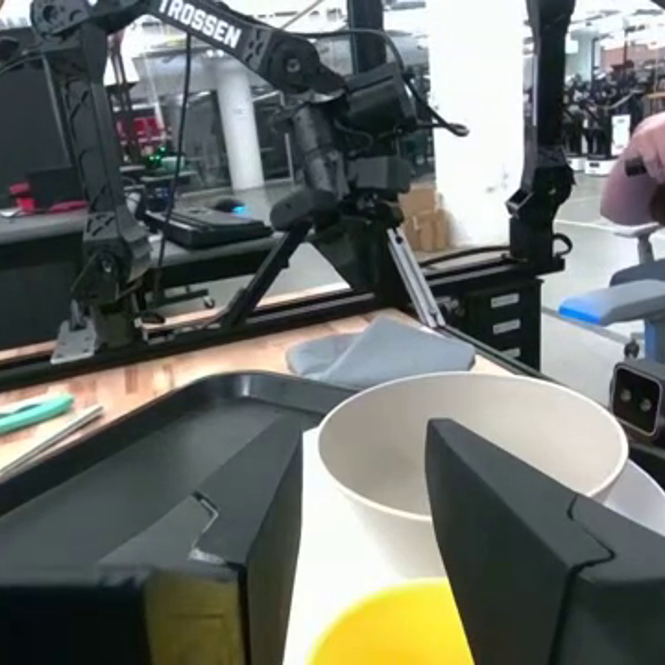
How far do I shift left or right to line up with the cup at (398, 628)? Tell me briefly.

0.020 m right to line up with the cup at (398, 628).

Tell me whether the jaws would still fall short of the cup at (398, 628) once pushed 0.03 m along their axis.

yes

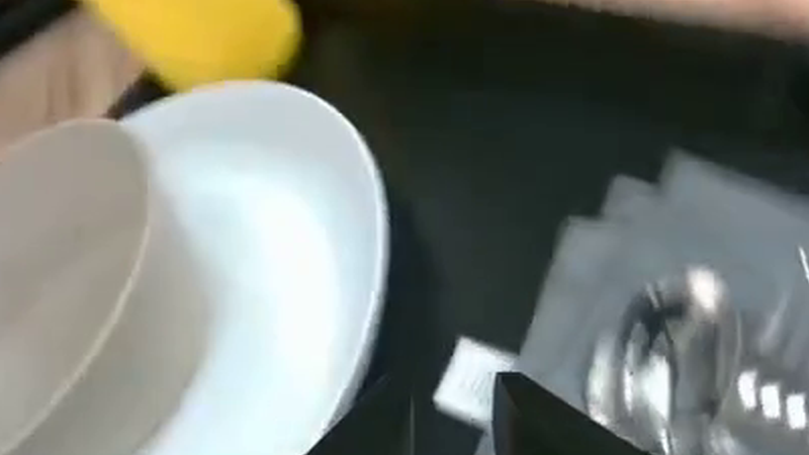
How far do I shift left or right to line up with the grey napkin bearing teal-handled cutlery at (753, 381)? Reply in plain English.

0.099 m right to line up with the grey napkin bearing teal-handled cutlery at (753, 381).

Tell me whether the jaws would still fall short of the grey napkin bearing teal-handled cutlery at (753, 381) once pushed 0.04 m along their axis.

yes

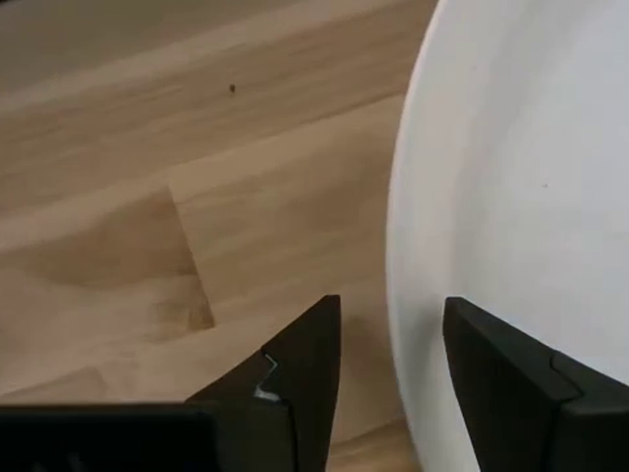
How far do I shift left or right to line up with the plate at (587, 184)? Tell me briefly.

0.057 m right to line up with the plate at (587, 184).

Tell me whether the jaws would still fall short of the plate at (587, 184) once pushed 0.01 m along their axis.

yes

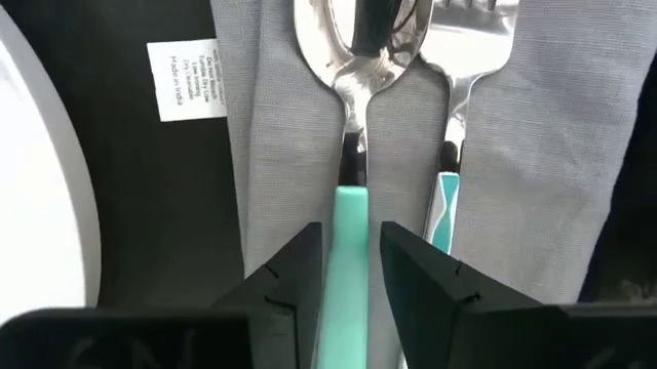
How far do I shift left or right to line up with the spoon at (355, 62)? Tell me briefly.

0.002 m left to line up with the spoon at (355, 62).

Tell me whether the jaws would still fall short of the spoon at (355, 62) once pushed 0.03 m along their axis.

no

